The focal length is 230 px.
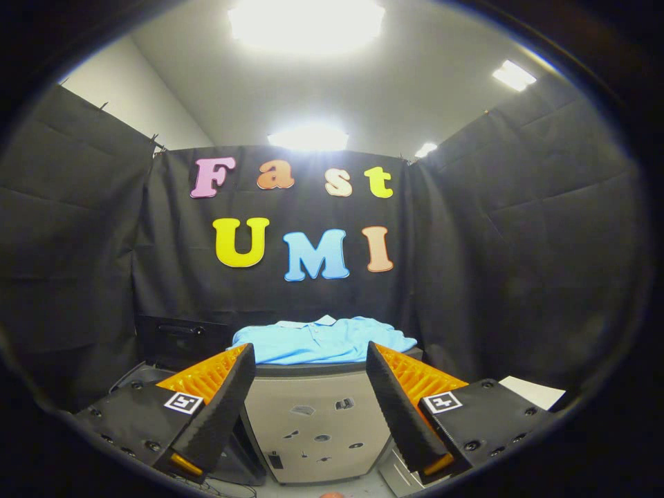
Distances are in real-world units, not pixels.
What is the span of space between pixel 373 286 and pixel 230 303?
77.2cm

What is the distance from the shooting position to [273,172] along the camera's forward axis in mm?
1320

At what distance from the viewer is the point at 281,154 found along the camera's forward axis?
1.359m

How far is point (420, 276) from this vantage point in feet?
3.725

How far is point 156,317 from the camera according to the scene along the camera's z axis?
533 millimetres

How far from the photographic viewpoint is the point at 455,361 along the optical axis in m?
0.781

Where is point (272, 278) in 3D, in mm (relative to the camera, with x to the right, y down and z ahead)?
(-312, 178, 1160)

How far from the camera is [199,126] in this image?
2.264 metres

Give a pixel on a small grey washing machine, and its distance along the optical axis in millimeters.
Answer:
(313, 422), 301 millimeters

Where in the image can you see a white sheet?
(535, 391)

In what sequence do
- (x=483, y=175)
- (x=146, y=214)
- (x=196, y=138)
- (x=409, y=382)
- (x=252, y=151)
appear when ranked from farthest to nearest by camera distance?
(x=196, y=138)
(x=252, y=151)
(x=146, y=214)
(x=483, y=175)
(x=409, y=382)

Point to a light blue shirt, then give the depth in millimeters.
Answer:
(320,340), 434 millimeters

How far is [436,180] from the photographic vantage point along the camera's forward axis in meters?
1.137

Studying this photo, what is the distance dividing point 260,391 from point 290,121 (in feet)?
11.208

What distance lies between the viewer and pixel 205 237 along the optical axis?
1114 millimetres

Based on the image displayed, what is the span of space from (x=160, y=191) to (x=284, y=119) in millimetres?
2368

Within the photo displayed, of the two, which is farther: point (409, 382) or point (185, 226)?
point (185, 226)

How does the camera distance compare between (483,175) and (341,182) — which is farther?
(341,182)

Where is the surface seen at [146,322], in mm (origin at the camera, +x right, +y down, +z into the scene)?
(-595, 269, 513)

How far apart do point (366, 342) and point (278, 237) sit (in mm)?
927
